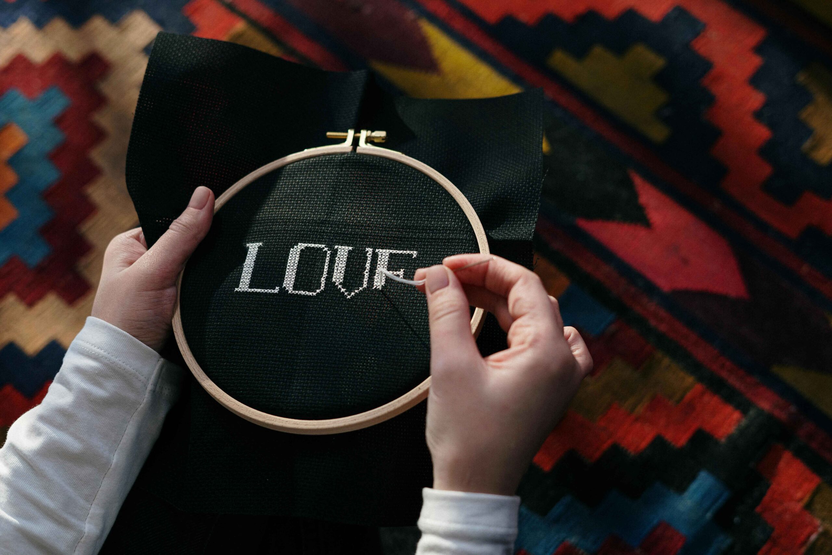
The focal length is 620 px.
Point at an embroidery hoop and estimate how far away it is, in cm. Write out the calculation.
Pixel: (370, 414)
Edges: (273, 429), (385, 134)
Size in pixels = √((385 − 273)² + (429 − 134)²) = 316 px
Physical size ≈ 21.6 cm
Depth = focal length × physical size / size in pixels = 620 × 21.6 / 316 = 42.4 cm
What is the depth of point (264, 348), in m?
0.433
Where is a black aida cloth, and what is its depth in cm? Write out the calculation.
Pixel: (322, 329)
Edges: (280, 512), (339, 75)
Size in pixels = √((339 − 280)² + (512 − 75)²) = 441 px
Physical size ≈ 32.4 cm
Depth = focal length × physical size / size in pixels = 620 × 32.4 / 441 = 45.6 cm
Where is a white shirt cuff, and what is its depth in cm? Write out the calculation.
Pixel: (469, 516)
Edges: (422, 511), (517, 521)
Size in pixels = √((517 − 422)² + (521 − 511)²) = 96 px
Physical size ≈ 5.4 cm
Depth = focal length × physical size / size in pixels = 620 × 5.4 / 96 = 34.9 cm
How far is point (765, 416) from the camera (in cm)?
61.7
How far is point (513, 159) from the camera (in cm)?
48.1
